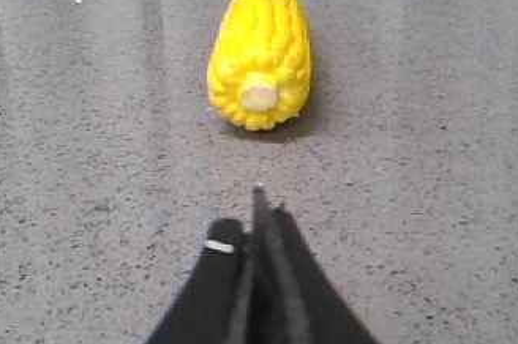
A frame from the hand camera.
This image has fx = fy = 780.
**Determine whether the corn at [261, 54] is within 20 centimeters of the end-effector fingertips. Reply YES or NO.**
NO

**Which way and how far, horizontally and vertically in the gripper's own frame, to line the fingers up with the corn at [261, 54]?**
right by 0.4 centimeters; down by 5.1 centimeters

